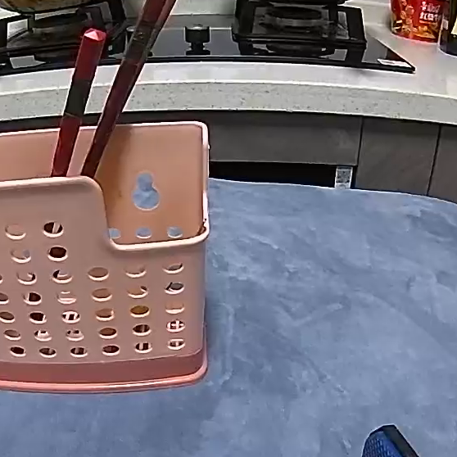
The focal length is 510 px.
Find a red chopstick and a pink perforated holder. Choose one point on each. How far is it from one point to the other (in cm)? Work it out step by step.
Red chopstick: pixel (92, 42), depth ≈ 16.3 cm
Pink perforated holder: pixel (33, 282), depth ≈ 26.0 cm
Difference across the image ≈ 9.2 cm
Depth difference = 26.0 - 16.3 = 9.7 cm
Total distance = √(difference across the image² + depth difference²) = √(9.2² + 9.7²) = 13.4 cm
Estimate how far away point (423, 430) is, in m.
0.269
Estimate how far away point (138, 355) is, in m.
0.297
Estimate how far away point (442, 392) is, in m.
0.288
